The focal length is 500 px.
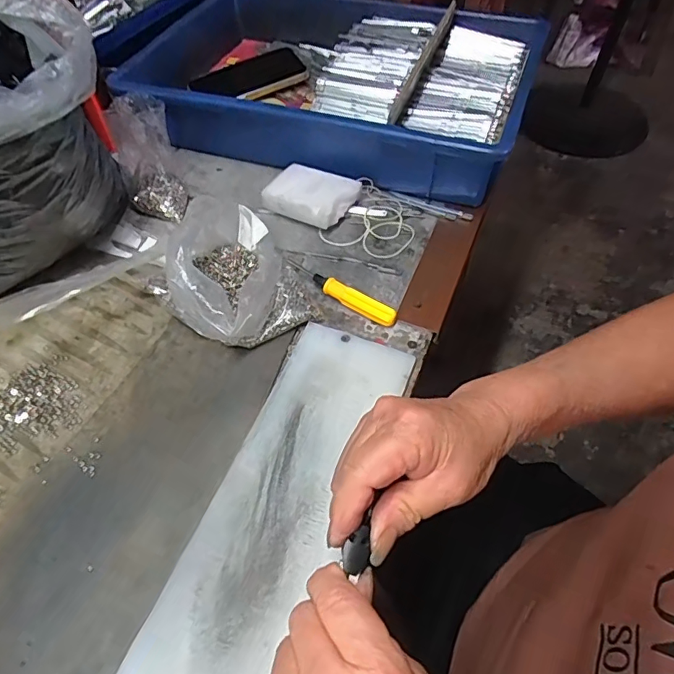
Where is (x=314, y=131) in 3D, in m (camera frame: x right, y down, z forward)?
(-0.022, -0.201, 0.484)

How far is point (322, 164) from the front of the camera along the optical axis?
1.709 feet

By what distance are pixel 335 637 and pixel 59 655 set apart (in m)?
0.184

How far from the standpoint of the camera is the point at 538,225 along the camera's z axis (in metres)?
1.365

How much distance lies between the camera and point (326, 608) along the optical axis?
21.5 cm

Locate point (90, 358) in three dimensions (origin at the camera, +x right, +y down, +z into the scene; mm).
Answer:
(-200, 18, 402)

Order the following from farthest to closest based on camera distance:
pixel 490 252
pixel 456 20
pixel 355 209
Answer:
pixel 490 252
pixel 456 20
pixel 355 209

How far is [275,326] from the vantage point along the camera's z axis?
404mm

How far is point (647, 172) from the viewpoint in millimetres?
1402

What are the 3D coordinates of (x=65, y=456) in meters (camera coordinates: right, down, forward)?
(-0.193, 0.085, 0.352)

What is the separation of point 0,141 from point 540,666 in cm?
43.9

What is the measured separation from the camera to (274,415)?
360 mm

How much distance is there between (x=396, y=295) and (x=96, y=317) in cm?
26.0

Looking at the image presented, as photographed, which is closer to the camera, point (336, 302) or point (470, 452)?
point (470, 452)

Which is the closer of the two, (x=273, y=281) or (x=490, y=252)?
(x=273, y=281)

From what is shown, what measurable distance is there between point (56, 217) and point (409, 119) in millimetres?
340

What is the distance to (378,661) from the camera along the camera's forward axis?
7.71 inches

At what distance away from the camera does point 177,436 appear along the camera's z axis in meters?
0.359

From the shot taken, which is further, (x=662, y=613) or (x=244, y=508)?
(x=244, y=508)

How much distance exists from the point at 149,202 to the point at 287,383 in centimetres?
25.5

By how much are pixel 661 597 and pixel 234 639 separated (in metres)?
0.214

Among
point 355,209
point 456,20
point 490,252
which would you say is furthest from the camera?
point 490,252

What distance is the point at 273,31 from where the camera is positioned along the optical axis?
674 mm
